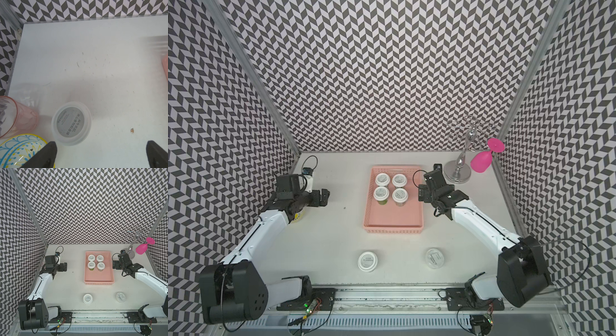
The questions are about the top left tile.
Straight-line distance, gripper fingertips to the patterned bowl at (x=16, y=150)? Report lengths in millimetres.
204 millimetres.
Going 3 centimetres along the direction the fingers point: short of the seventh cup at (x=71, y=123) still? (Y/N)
Y.
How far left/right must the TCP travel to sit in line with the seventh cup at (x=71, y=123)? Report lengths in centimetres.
4.5 centimetres left.
